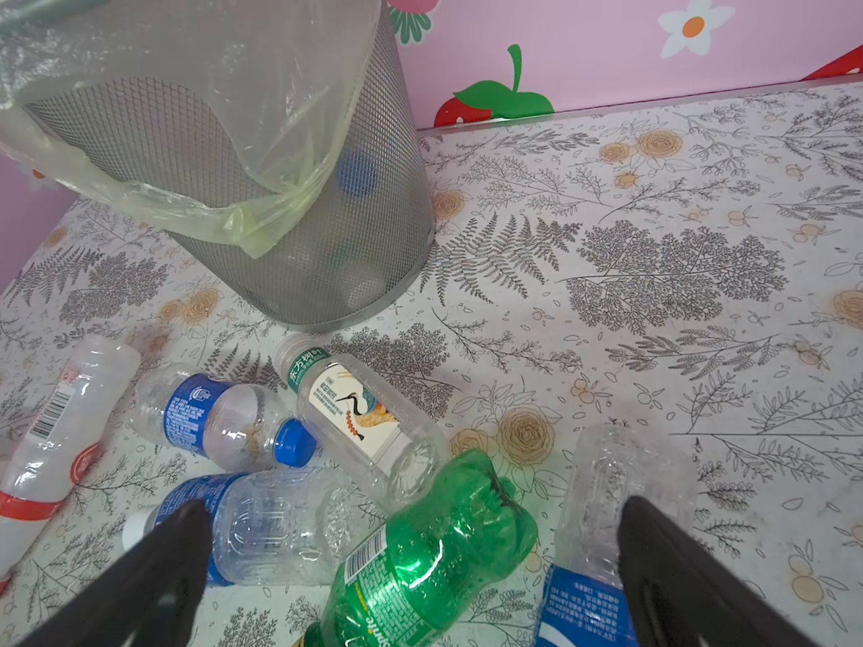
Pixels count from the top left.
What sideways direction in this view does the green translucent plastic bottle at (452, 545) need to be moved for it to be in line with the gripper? left
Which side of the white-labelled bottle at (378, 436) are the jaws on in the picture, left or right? right
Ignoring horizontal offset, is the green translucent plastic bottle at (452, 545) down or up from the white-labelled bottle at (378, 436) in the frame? down
